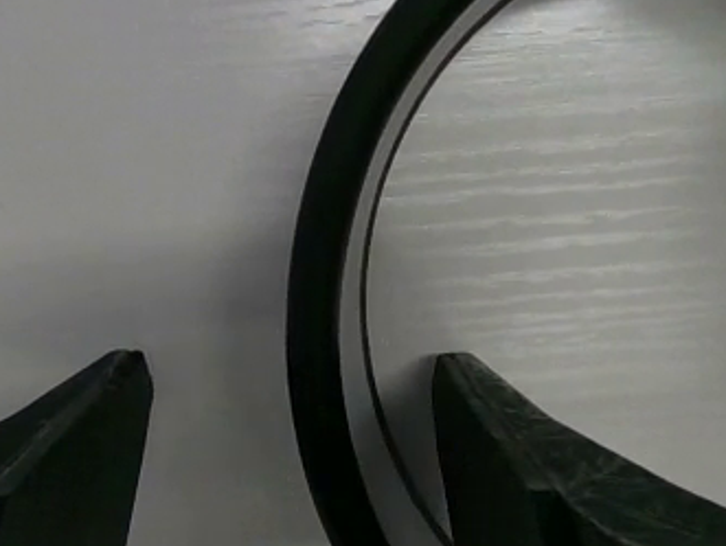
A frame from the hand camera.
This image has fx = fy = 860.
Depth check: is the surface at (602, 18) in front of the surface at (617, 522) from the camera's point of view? no
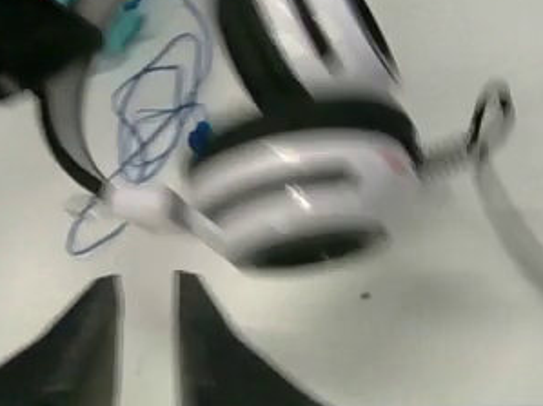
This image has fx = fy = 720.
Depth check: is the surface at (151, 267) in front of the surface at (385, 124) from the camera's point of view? no
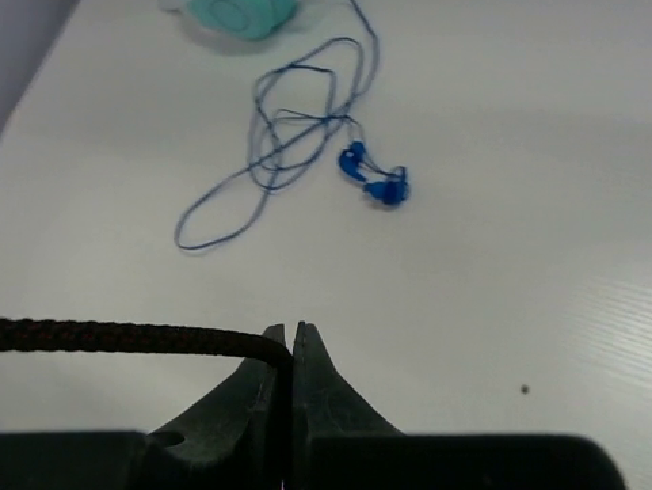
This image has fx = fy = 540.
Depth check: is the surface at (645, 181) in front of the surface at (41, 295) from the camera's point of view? yes
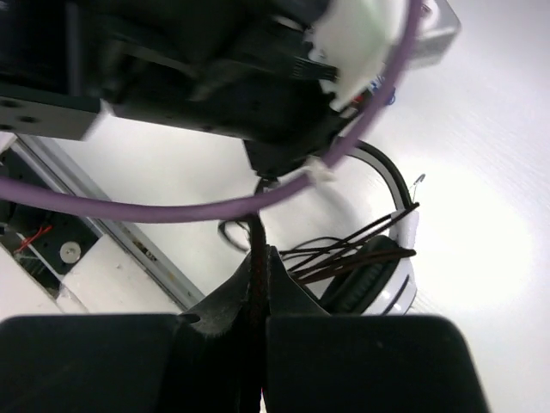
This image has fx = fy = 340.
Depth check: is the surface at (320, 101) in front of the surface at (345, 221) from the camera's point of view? yes
